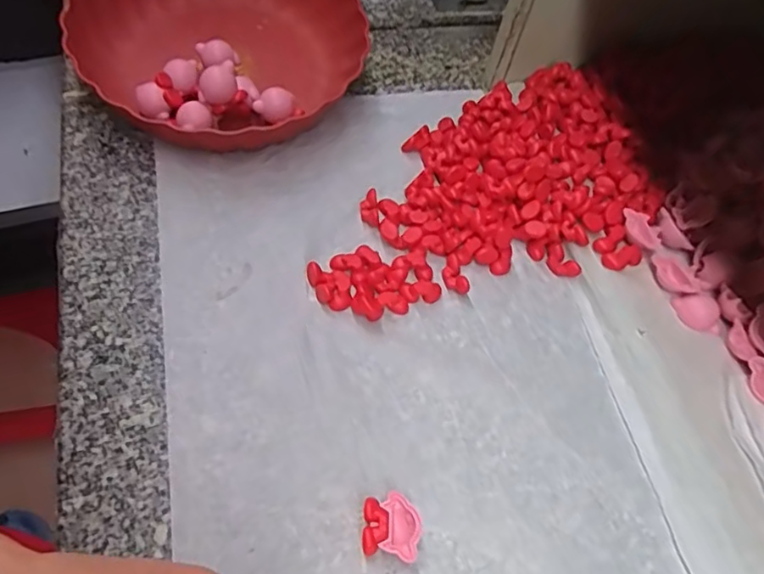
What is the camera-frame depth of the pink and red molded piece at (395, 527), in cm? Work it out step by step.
Edges: (397, 492), (397, 558)
Actual span parallel to the image plane ≈ 3.8 cm
Apparent span = 558 - 492 = 66 px
Focal length ≈ 590 px
Depth = focal length * actual span / apparent span = 590 * 3.8 / 66 = 34.0 cm
